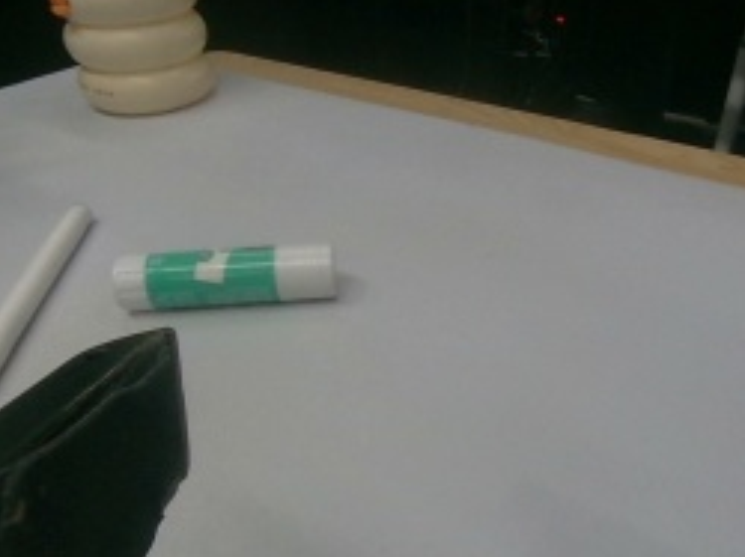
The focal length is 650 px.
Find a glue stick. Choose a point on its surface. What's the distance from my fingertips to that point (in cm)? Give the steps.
Where the fingertips would meet: at (485, 355), depth: about 11.2 cm
Glue stick: at (257, 275), depth: about 28.5 cm
Forward = object depth - fingertip depth = 28.5 - 11.2 = 17.3 cm
Right of the fingertips: about -8.7 cm
Down from the fingertips: about -2.5 cm
Straight-line distance = sqrt(forward^2 + right^2 + down^2) = sqrt(17.3^2 + (-8.7)^2 + (-2.5)^2) = 19.5 cm
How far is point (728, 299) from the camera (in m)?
0.297
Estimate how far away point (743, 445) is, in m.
0.227
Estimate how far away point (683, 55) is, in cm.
168.6
